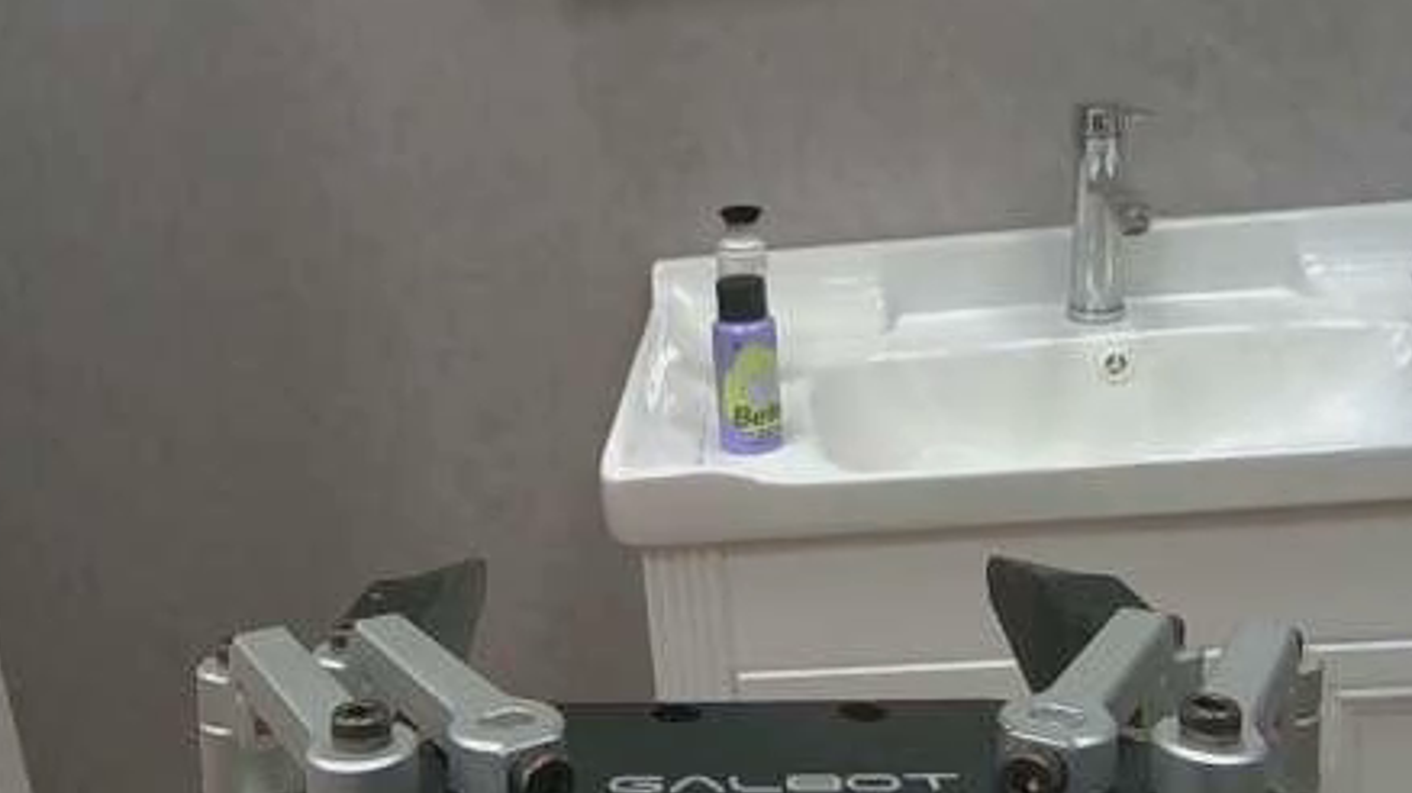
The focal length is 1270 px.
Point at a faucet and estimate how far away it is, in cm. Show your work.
Pixel: (1110, 211)
Edges: (1106, 321), (1114, 105)
Apparent span = √((1114 - 1106)² + (321 - 105)²) = 216 px
Real span ≈ 18.8 cm
Depth = focal length × real span / apparent span = 1270 × 18.8 / 216 = 110.5 cm
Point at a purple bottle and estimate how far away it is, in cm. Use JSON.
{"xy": [746, 333], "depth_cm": 84.5}
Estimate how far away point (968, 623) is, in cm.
76.2
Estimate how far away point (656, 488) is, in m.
0.759
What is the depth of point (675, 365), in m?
1.052
